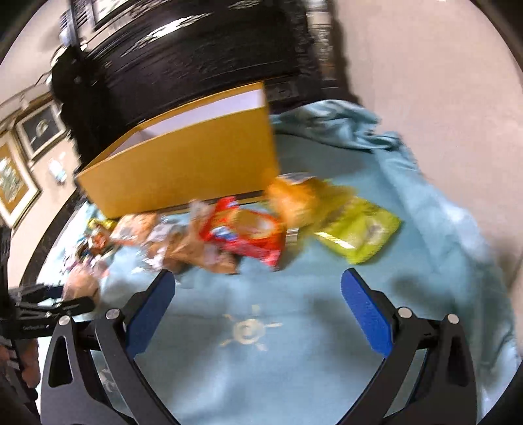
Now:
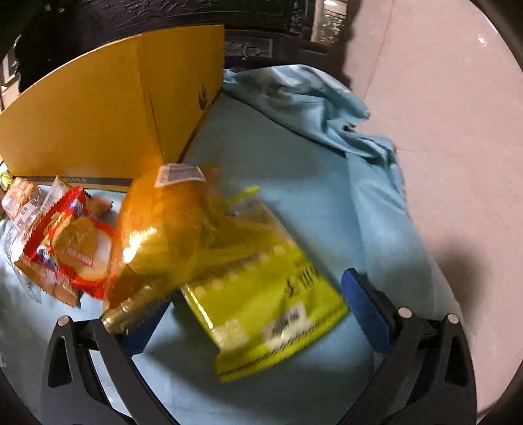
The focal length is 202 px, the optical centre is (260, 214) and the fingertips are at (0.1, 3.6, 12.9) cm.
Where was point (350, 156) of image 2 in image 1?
[375, 150]
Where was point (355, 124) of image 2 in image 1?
[372, 129]
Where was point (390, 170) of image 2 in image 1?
[400, 150]
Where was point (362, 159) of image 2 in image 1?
[383, 150]
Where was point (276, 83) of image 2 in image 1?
[312, 116]
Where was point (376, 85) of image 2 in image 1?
[377, 98]
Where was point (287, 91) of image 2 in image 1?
[321, 120]
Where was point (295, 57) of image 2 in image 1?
[316, 92]
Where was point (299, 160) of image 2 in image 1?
[346, 162]
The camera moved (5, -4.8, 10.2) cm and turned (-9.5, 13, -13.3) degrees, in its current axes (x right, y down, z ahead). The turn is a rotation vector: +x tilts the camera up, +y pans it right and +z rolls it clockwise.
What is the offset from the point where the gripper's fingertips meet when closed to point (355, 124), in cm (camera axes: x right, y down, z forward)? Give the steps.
Match in image 1: (372, 129)
Lens distortion: too large to triangulate
Depth ≈ 22.2 cm
Right of the camera ≈ 12.4 cm
Down from the camera ≈ -11.6 cm
From the fingertips = (right, down, depth) − fingertips = (12.4, -11.6, 22.2) − (0.1, 3.6, 12.9) = (12.3, -15.2, 9.3) cm
Is that point where the fingertips would close? no
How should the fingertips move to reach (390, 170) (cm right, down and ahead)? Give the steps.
Match in image 1: (400, 150)
Lens distortion: too large to triangulate
Depth ≈ 15.0 cm
Right of the camera ≈ 11.6 cm
Down from the camera ≈ -3.9 cm
From the fingertips = (right, down, depth) − fingertips = (11.6, -3.9, 15.0) − (0.1, 3.6, 12.9) = (11.5, -7.5, 2.1) cm
Is that point where the fingertips would close? no
